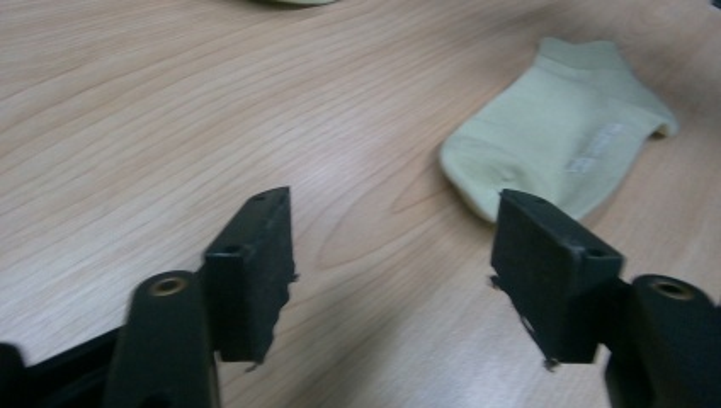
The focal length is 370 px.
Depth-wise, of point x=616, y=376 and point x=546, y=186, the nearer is point x=616, y=376.
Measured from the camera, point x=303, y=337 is 12.0 centimetres away.
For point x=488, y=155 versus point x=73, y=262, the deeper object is point x=488, y=155.
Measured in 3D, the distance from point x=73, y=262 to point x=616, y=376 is 14.7 centimetres.
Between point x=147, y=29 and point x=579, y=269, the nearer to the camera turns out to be point x=579, y=269.
